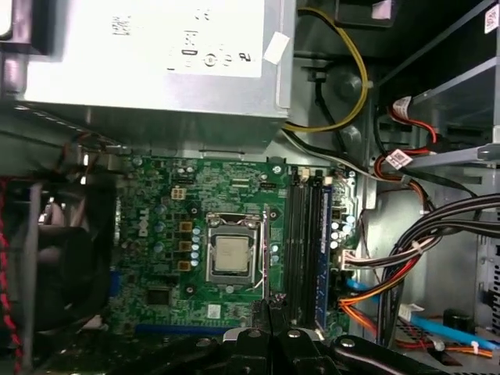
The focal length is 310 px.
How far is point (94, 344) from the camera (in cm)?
25.2
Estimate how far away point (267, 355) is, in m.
0.099
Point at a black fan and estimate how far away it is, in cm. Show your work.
Location: (59, 226)
Endpoints: (55, 329), (59, 185)
Size in pixels = √((59 - 55)² + (329 - 185)²) = 144 px
True size ≈ 8.2 cm
Distance from the camera = focal length · true size / size in pixels = 310 · 8.2 / 144 = 17.7 cm
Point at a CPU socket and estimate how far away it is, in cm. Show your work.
Location: (235, 233)
Endpoints: (233, 214), (233, 284)
Size in pixels = 284 - 214 = 70 px
True size ≈ 6.6 cm
Distance from the camera = focal length · true size / size in pixels = 310 · 6.6 / 70 = 29.2 cm
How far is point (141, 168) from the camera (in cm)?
29.2
